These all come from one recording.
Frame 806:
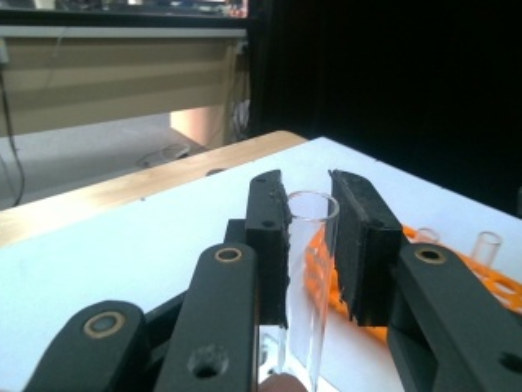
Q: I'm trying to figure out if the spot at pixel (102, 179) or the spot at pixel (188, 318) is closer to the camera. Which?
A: the spot at pixel (188, 318)
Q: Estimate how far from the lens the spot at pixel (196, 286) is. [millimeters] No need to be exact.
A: 64 millimeters
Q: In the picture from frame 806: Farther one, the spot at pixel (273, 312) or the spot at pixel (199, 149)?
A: the spot at pixel (199, 149)
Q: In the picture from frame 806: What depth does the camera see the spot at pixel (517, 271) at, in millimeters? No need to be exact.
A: 401 millimeters
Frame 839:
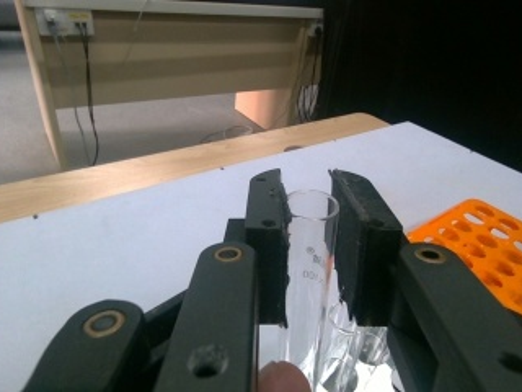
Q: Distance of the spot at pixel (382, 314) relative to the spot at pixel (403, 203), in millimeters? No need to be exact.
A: 361 millimeters
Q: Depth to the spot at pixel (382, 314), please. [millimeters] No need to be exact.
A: 84 millimeters
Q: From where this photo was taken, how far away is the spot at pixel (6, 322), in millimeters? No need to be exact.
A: 242 millimeters
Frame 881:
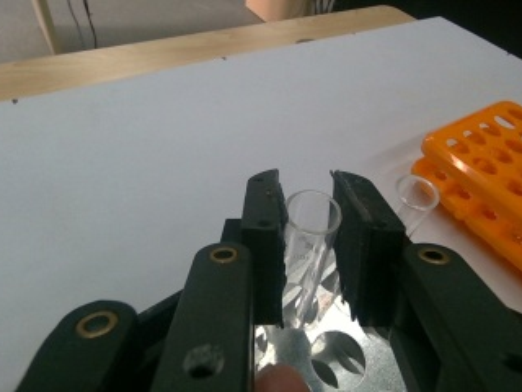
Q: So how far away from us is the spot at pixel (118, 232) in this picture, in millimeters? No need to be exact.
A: 226 millimeters
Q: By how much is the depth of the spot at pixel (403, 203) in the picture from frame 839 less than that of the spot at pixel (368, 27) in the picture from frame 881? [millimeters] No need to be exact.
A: 125 millimeters
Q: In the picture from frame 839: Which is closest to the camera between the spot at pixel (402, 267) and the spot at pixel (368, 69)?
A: the spot at pixel (402, 267)
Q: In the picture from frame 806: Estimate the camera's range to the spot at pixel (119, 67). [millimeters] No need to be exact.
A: 1527 millimeters
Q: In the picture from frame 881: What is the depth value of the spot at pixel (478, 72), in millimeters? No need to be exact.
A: 442 millimeters
